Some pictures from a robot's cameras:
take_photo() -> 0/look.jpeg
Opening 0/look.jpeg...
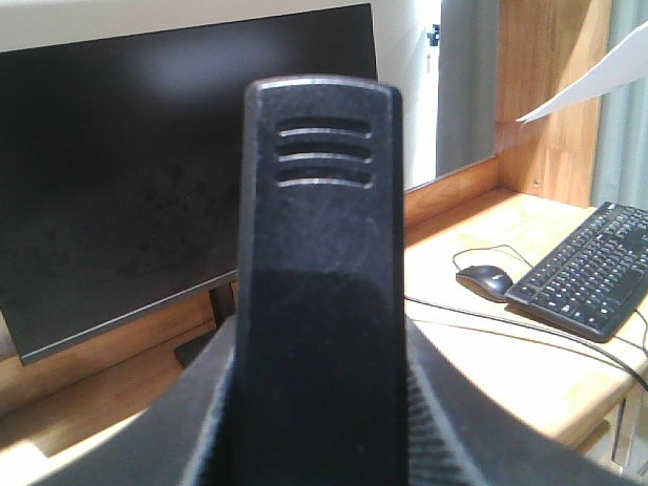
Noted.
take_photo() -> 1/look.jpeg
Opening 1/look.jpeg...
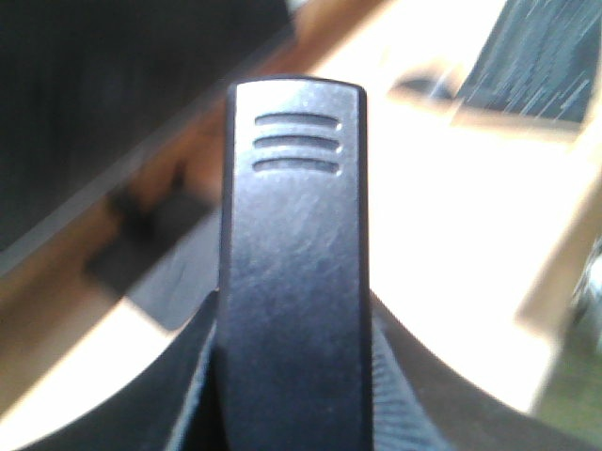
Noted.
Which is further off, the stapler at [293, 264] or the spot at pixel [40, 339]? the spot at pixel [40, 339]
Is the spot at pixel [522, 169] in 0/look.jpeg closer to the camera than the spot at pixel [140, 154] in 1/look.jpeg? nope
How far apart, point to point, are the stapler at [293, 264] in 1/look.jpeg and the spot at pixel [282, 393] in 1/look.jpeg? 2.3 cm
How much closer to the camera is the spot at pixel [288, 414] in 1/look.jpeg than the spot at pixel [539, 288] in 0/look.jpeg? 75.2 cm
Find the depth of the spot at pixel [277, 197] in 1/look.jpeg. 9.2 cm
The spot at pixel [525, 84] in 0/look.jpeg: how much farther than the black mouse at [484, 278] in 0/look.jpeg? 27.8 cm
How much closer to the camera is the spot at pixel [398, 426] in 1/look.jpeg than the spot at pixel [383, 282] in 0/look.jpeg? 2.8 cm
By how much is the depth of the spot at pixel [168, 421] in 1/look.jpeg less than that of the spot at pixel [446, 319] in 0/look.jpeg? 75.7 cm
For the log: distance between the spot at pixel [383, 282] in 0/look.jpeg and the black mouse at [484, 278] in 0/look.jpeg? 81.6 cm
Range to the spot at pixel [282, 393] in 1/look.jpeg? 7.7 cm
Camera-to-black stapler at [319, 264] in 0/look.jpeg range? 9.0 cm
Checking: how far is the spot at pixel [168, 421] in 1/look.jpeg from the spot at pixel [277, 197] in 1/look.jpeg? 4.4 cm
